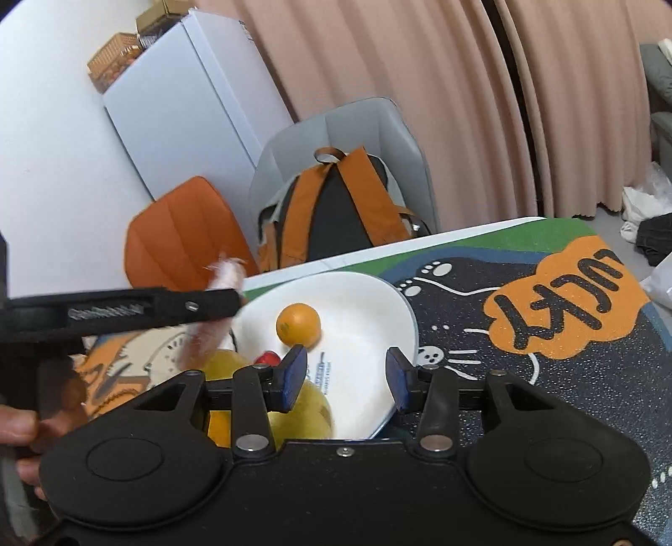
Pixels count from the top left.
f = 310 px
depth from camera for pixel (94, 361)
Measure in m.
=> 0.465m
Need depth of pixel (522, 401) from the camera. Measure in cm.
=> 7.5cm
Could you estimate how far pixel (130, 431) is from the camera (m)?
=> 0.051m
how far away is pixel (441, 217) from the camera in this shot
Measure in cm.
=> 140.2cm
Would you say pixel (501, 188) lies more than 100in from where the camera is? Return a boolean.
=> false
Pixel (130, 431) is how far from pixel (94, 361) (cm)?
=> 63.4cm
